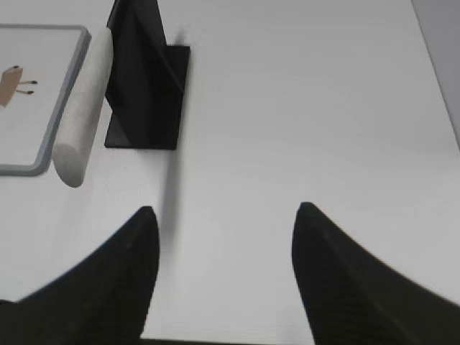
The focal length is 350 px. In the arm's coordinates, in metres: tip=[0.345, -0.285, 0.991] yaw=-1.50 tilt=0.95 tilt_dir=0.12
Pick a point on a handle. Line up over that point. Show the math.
Handle: at (83, 115)
Spot straight below the gripper: (240, 312)
Error right in the picture ≈ -0.096 m
Error up in the picture ≈ 0.103 m
Picture right, in the arm's axes = (cos(yaw), sin(yaw)) = (cos(-1.50), sin(-1.50)) = (0.071, -0.997)
Picture up, in the arm's axes = (-sin(yaw), cos(yaw)) = (0.997, 0.071)
Move = error right × picture right + error up × picture up = -0.096 × (0.071, -0.997) + 0.103 × (0.997, 0.071) = (0.096, 0.103) m
Target = tip + move = (0.345, -0.285) + (0.096, 0.103) = (0.441, -0.182) m
Distance to move = √(0.096² + 0.103²) = 0.141 m
Lined up before the move (within 0.02 m)? 0.141 ≥ 0.02, so no
